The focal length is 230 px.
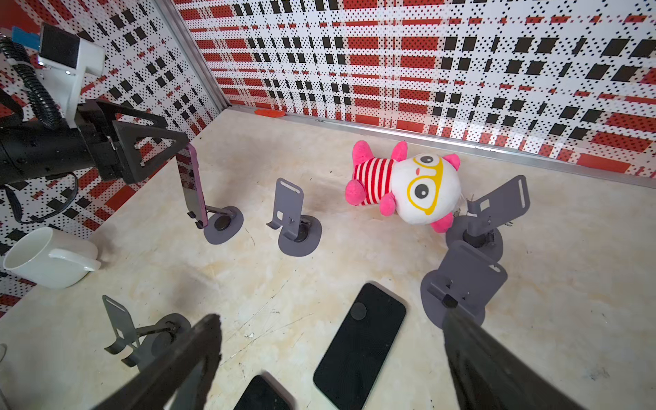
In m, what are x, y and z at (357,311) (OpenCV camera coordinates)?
(0.037, 0.153, 0.337)

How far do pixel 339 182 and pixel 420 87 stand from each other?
10.36 inches

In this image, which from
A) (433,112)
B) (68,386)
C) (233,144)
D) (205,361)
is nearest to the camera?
(205,361)

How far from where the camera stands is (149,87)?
62.5 cm

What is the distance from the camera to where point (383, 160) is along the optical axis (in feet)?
1.34

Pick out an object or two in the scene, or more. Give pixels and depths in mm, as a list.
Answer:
- plush toy [409, 185]: 368 mm

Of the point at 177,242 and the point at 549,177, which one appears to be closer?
the point at 549,177

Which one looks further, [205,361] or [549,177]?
[549,177]

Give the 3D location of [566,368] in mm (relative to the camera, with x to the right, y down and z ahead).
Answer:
(275, 186, 269)

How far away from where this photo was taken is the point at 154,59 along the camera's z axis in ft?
2.03

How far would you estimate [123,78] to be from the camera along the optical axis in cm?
57.2

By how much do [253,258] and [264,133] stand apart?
0.35 meters

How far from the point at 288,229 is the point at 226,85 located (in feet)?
2.00

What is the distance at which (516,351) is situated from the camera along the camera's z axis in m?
0.29

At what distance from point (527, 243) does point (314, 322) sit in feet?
1.14

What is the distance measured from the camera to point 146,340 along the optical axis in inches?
14.65

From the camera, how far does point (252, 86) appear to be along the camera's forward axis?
2.344 feet

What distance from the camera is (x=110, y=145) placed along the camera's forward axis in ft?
0.88
